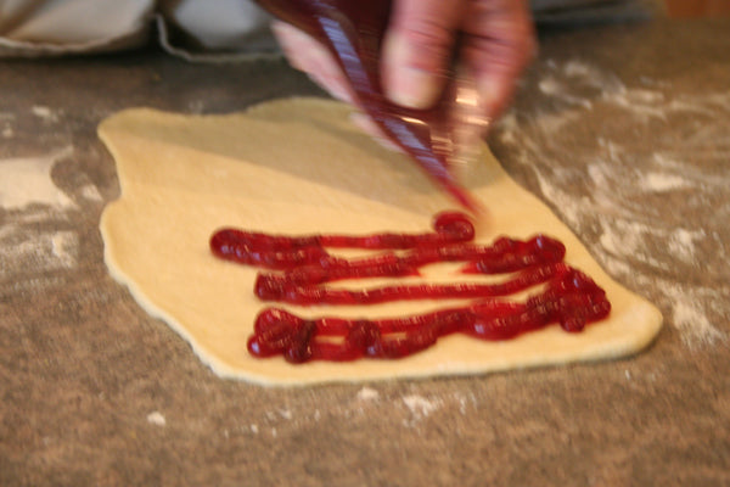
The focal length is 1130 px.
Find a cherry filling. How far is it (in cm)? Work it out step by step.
Pixel: (415, 252)
Endpoints: (218, 256), (601, 289)
Apparent size = sqrt((601 - 218)^2 + (289 - 256)^2) = 384 px
True size ≈ 15.1 cm
Distance = focal length * true size / apparent size = 1130 * 15.1 / 384 = 44.4 cm
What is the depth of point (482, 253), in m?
0.47
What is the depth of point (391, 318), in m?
0.43
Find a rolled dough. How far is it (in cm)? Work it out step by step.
Pixel: (313, 196)
Endpoints: (123, 186), (658, 318)
Apparent size = sqrt((658 - 123)^2 + (318 - 186)^2) = 551 px
True size ≈ 24.3 cm
Distance = focal length * true size / apparent size = 1130 * 24.3 / 551 = 49.8 cm
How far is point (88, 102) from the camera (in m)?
0.58
